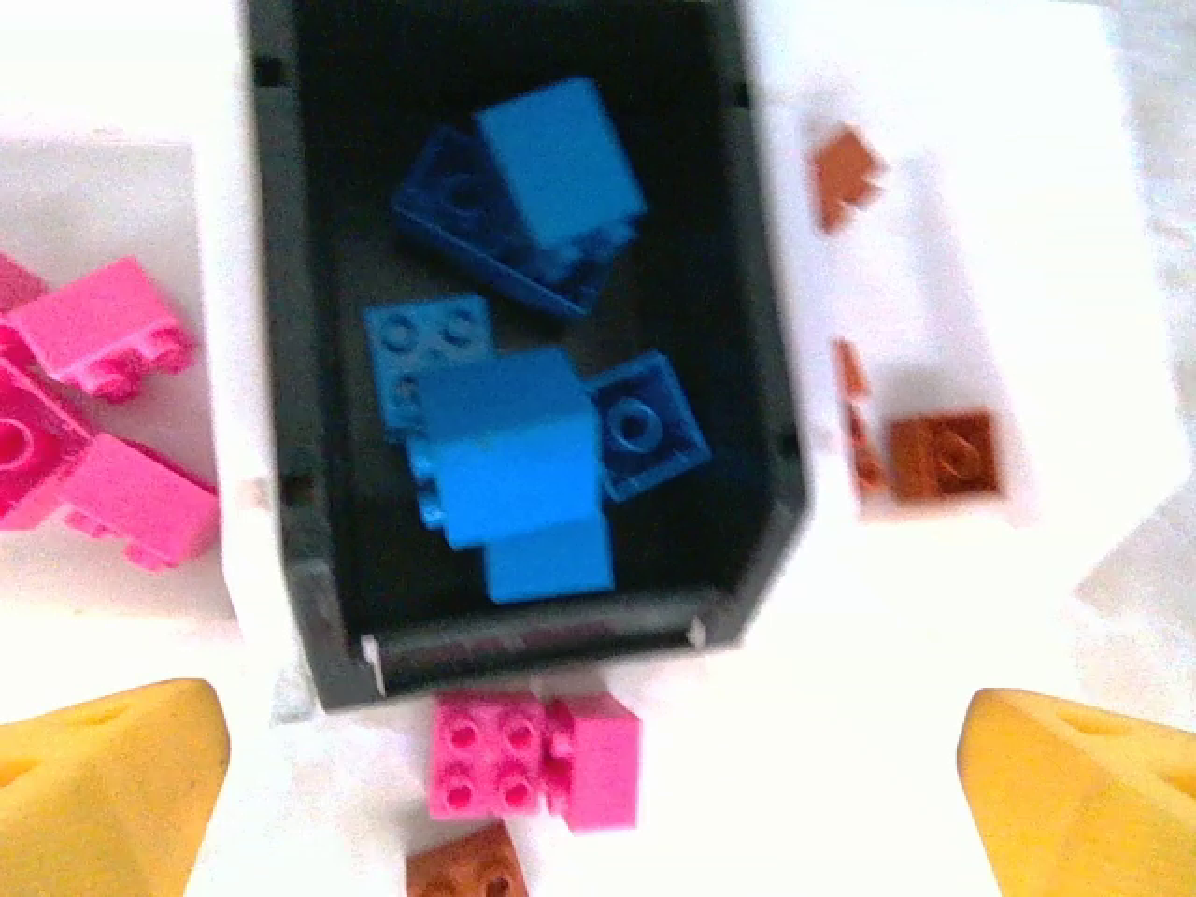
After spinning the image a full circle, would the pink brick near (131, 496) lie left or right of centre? Left
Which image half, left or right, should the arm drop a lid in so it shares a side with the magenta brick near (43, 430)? Left
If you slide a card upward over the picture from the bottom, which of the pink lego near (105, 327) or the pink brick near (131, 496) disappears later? The pink lego
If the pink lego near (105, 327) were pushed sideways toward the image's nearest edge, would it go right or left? Left
